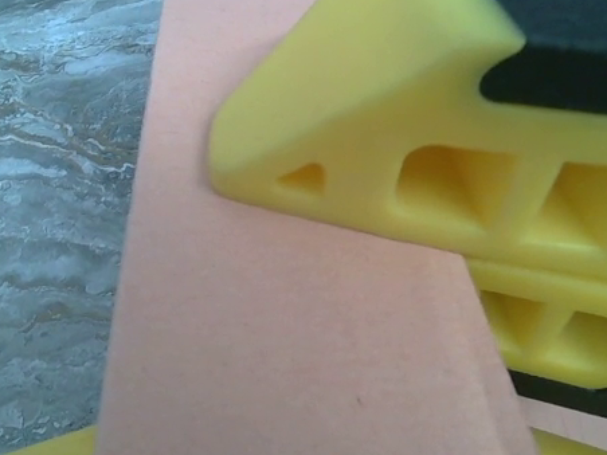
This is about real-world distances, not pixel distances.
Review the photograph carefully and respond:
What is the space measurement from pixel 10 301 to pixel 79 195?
0.162 feet

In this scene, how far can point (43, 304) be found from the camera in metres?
0.169

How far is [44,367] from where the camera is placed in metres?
0.155

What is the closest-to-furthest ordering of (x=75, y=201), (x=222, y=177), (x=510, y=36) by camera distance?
(x=510, y=36), (x=222, y=177), (x=75, y=201)

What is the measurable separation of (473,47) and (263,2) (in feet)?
0.212

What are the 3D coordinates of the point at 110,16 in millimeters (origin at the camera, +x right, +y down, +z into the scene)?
(-105, -115, 287)

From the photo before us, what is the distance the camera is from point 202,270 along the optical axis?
0.058 m

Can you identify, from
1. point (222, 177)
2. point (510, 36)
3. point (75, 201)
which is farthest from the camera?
point (75, 201)

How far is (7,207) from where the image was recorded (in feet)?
0.638

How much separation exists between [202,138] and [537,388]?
0.057m

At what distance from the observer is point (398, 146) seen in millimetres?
52

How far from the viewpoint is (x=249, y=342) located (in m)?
0.053

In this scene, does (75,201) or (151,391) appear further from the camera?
(75,201)

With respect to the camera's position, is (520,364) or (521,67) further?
(520,364)

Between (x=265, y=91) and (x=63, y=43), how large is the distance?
24.7cm

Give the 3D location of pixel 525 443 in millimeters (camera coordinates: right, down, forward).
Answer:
(21, 20, 48)

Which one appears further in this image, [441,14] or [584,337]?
[584,337]

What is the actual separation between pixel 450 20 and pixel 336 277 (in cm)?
2.8

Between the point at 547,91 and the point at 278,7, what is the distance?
0.065 metres

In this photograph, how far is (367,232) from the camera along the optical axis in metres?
0.061

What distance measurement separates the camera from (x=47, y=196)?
0.654ft

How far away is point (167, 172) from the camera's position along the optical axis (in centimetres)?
6.7

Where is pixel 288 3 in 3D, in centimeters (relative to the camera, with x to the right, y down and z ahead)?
(-0.3, -4.1, 9.8)
